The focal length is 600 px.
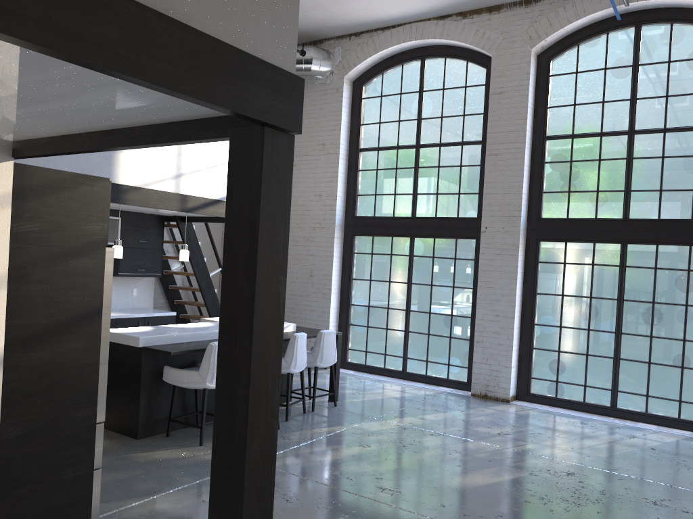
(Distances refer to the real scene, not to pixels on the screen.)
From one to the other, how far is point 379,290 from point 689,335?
4.33 metres

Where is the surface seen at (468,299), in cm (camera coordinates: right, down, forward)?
(178, 44, 874)

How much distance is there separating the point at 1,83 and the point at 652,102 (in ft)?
24.7

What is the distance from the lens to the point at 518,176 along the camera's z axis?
805 cm

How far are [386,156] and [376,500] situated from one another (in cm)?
622

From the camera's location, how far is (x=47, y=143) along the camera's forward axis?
291 centimetres

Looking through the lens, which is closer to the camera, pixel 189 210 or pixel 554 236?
pixel 189 210

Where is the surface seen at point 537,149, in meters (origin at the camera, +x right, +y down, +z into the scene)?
(2.60, -1.62, 8.17)

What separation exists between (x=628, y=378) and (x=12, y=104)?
24.3 feet

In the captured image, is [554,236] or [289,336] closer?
[289,336]

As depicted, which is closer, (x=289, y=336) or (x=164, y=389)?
(x=164, y=389)

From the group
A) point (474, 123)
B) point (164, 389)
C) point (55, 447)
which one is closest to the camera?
point (55, 447)

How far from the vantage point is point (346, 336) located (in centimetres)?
984

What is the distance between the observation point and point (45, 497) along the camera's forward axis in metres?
3.42

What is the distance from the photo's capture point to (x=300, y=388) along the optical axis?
290 inches

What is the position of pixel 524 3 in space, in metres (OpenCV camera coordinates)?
(2.39, -3.56, 8.05)

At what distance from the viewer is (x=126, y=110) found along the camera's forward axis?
7.38ft

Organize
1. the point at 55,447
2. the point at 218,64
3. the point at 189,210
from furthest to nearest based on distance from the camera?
the point at 189,210 > the point at 55,447 > the point at 218,64

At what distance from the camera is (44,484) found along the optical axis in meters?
3.41

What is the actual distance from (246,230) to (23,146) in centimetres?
173

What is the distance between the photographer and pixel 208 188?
685 centimetres

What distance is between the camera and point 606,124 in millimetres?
7749

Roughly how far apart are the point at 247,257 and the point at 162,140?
780mm
